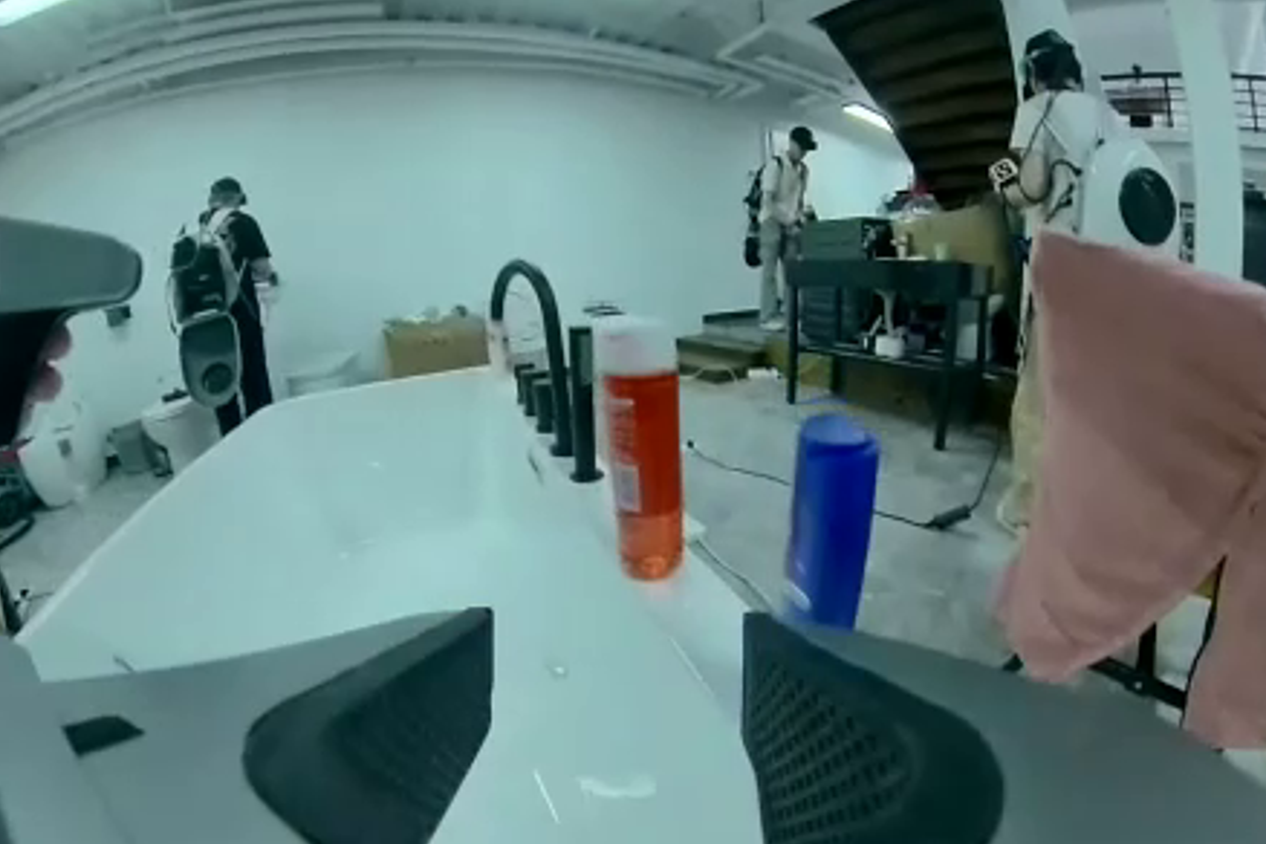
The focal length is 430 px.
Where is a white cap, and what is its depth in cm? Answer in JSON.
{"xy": [637, 348], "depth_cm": 30.7}
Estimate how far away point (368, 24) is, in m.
2.047
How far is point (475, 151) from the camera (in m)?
3.004
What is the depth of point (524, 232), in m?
3.351
